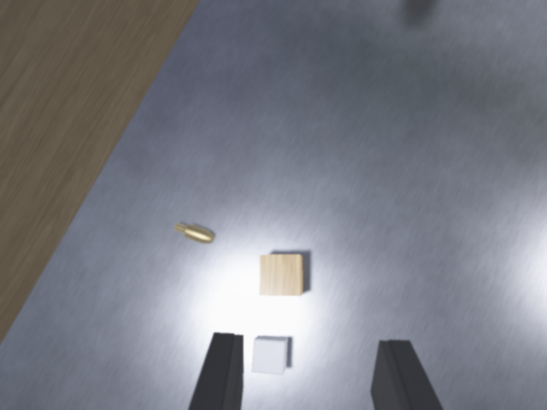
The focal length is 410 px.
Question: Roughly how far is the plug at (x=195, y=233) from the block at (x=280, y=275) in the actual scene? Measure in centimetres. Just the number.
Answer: 9.6

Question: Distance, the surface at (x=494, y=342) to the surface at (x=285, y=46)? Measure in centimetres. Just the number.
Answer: 34.7

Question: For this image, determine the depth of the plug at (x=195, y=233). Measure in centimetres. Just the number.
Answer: 38.8

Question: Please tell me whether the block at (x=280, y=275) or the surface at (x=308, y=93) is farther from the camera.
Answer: surface at (x=308, y=93)

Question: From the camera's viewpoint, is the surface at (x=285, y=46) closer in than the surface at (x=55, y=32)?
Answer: yes

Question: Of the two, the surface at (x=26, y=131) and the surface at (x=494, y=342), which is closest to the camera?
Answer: surface at (x=494, y=342)

